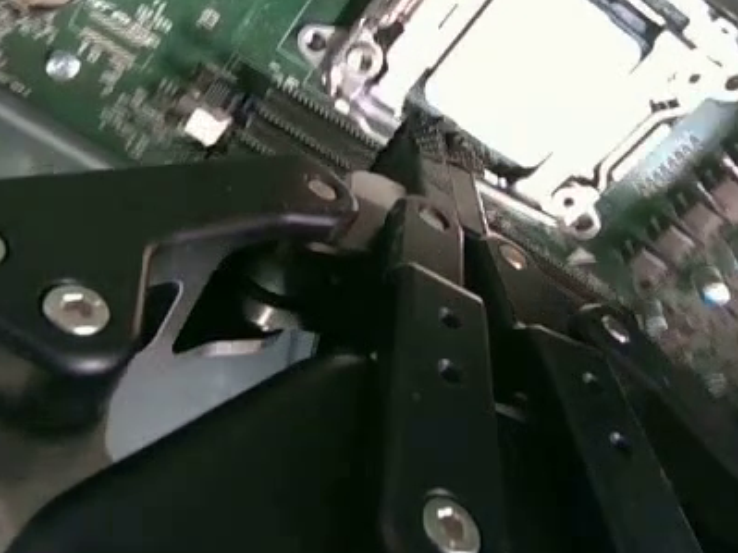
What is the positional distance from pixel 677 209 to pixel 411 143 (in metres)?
0.102

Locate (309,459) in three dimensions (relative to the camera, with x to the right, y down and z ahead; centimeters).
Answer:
(-0.6, 1.8, 7.4)

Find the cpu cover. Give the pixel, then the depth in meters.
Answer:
(398, 0), 0.171 meters

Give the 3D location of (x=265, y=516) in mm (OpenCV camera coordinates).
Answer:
(-9, 21, 66)

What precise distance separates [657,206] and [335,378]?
156 millimetres

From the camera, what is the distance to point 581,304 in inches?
4.90

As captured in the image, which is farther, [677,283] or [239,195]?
[677,283]

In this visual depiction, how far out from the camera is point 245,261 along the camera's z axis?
0.106m

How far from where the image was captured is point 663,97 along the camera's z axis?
18.5cm

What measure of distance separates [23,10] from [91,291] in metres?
0.144

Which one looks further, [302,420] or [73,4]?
[73,4]

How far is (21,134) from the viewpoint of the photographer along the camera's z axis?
0.646 feet

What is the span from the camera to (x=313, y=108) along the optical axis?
0.197m

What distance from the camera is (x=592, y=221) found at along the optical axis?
214 mm

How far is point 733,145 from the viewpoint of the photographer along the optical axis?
197 millimetres

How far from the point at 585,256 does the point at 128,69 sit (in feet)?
0.468

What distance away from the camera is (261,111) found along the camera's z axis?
0.195 m

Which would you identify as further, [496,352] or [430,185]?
[430,185]
